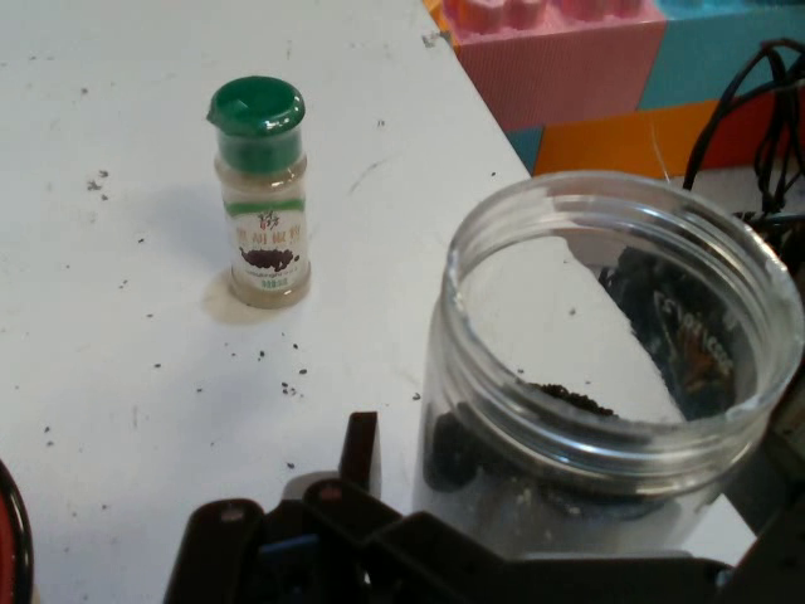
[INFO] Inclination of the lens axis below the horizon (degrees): 49
